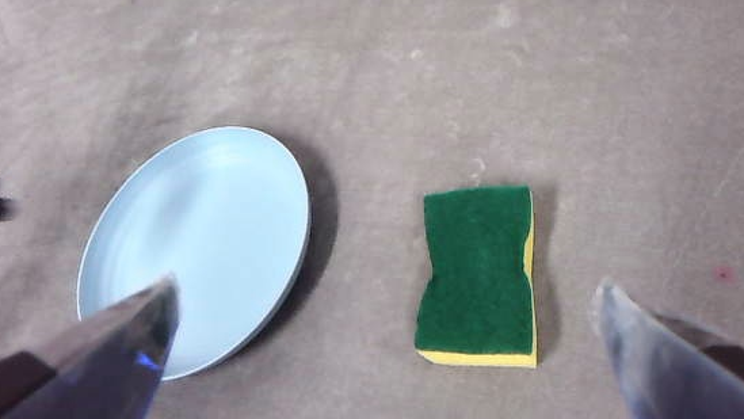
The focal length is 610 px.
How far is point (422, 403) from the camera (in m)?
0.359
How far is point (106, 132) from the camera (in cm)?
58.1
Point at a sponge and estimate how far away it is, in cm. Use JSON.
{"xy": [479, 275], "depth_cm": 34.7}
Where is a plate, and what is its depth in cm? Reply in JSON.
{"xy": [197, 248], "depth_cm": 46.6}
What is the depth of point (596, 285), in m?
0.353
